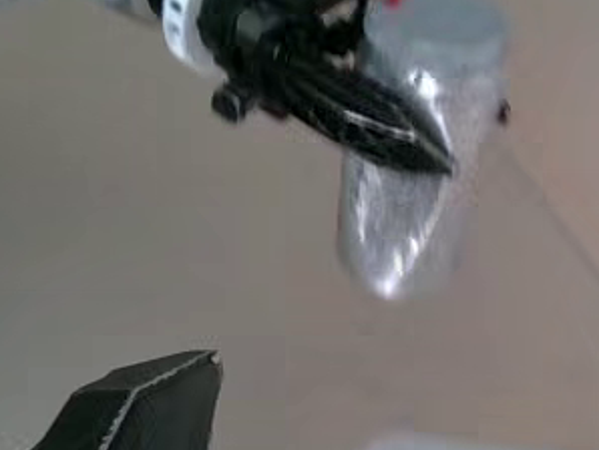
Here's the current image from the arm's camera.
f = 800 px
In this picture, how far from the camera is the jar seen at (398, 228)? It's about 0.307 metres away.
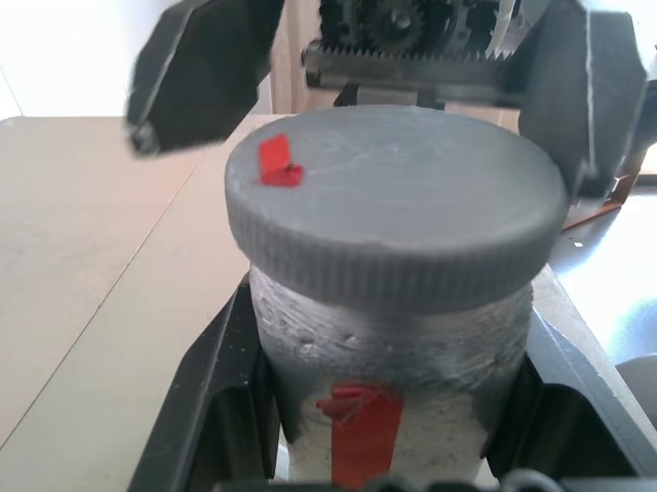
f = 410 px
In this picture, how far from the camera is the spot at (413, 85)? It's about 0.116 metres away.
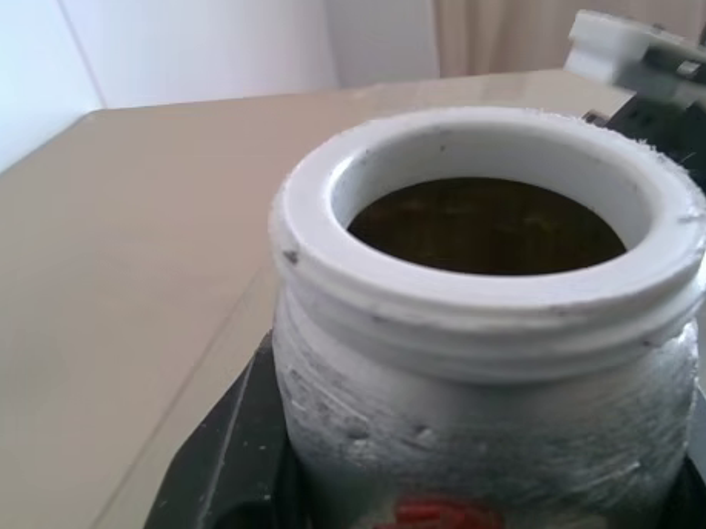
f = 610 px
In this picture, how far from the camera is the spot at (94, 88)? It's about 0.815 metres away.
